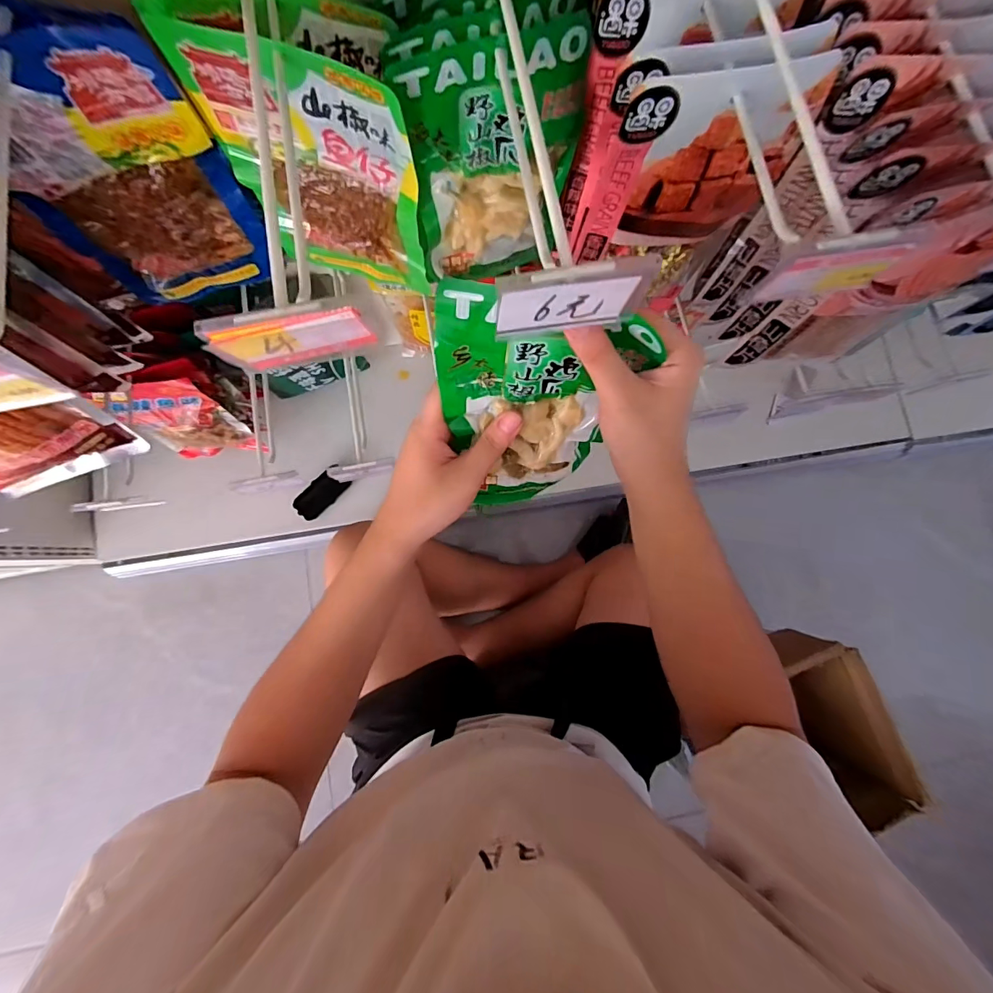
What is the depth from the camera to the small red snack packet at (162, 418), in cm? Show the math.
Opposite edges: (89, 398), (254, 446)
Real size across the line of sight ≈ 26.8 cm
Size in pixels = √((254 - 89)² + (446 - 398)²) = 172 px
Focal length ≈ 440 px
Depth = focal length · real size / size in pixels = 440 · 26.8 / 172 = 68.6 cm
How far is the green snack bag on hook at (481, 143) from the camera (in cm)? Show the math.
Opposite edges: (491, 10), (491, 277)
Real size across the line of sight ≈ 22.7 cm
Size in pixels = 277 - 10 = 267 px
Depth = focal length · real size / size in pixels = 440 · 22.7 / 267 = 37.4 cm
